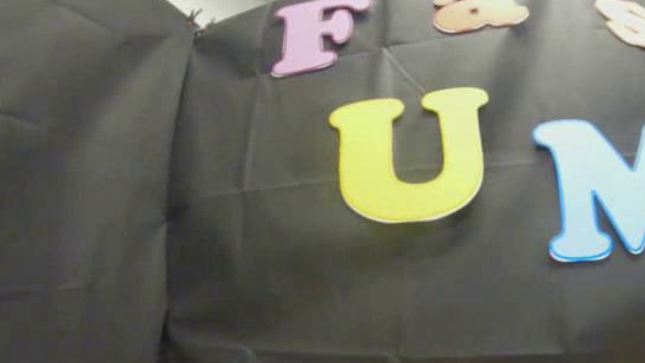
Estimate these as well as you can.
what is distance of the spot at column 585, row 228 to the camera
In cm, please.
59.9cm
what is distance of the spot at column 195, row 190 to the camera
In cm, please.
109.7cm
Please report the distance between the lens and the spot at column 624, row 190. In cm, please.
58.7cm
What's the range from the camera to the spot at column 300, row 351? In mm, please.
766mm
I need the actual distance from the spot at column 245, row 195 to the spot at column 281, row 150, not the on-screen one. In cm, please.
16.5cm
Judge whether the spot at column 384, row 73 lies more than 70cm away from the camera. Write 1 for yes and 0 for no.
1
